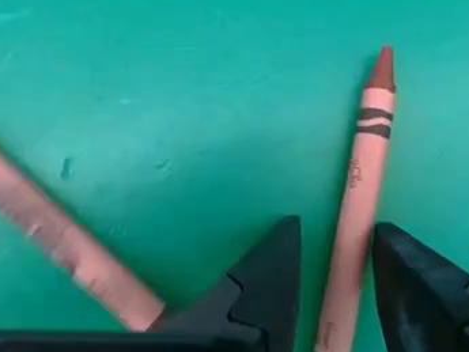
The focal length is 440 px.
Determine how far the end effector tips are from the brown crayon seen at (351, 222). Roughly is fine.
=> 0.01 m
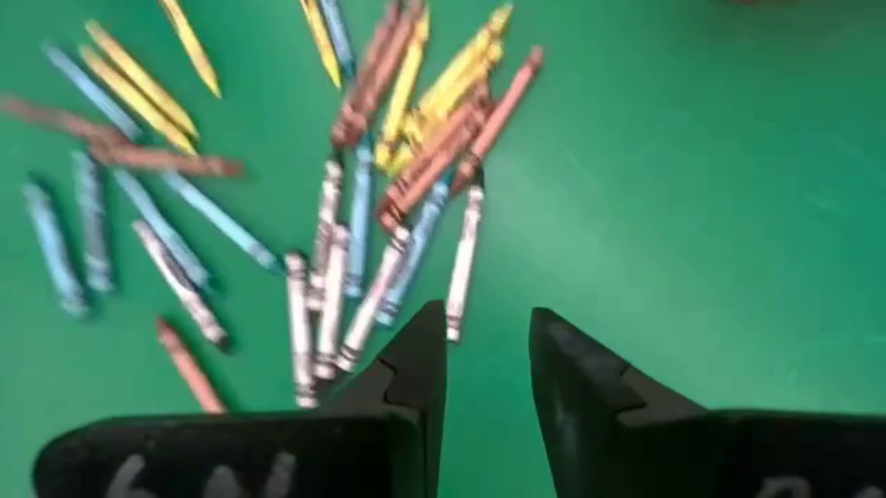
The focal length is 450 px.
Determine how far the end effector tips are from the crayons seen at (362, 212). Roughly is fine.
=> 0.16 m
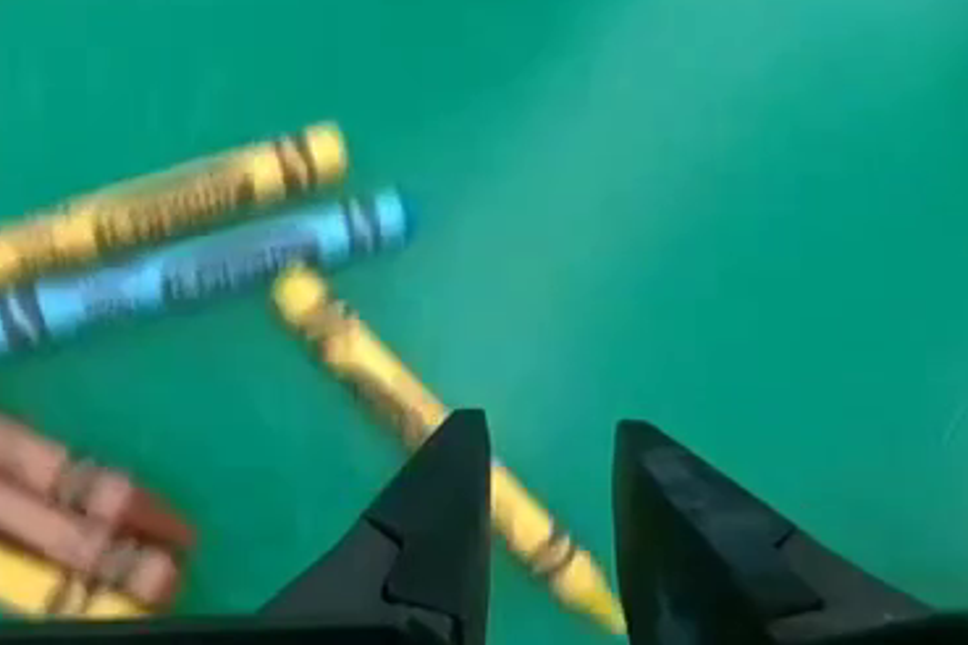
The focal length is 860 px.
Determine how far the end effector tips are from the yellow crayon seen at (389, 391). Roughly is fine.
=> 0.07 m
